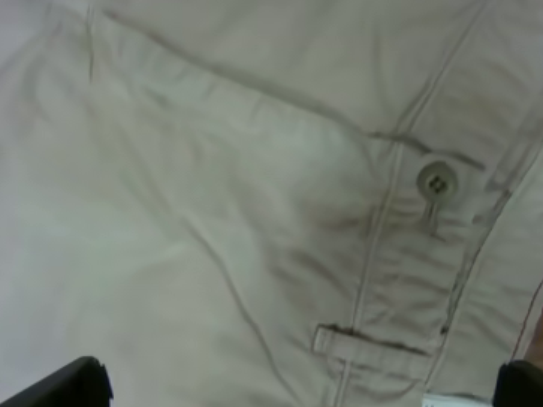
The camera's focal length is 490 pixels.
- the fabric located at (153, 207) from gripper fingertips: 174 millimeters.
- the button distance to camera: 225 millimeters.
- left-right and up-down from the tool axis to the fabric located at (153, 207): Left: 76 millimeters / down: 32 millimeters.
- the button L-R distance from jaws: Right: 62 millimeters.
